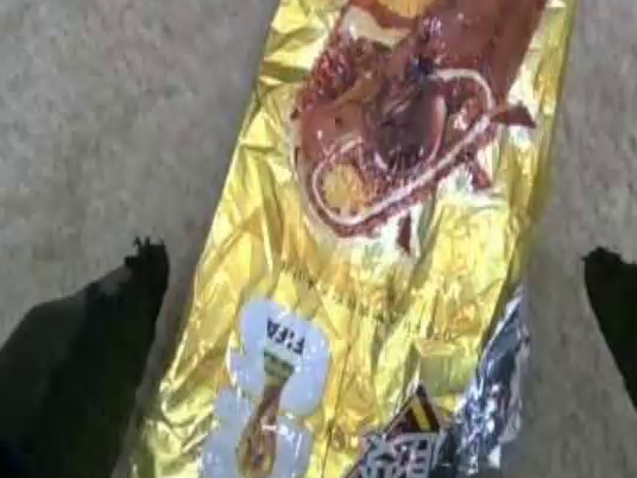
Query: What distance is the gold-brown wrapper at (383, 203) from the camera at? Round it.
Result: 12 centimetres.
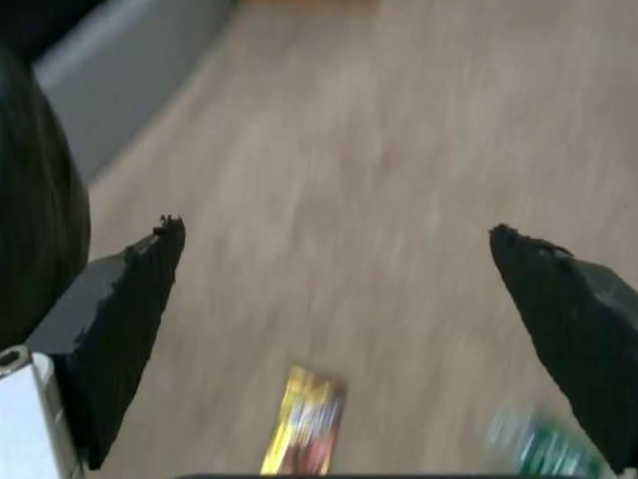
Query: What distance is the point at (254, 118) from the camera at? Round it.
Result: 74 centimetres.
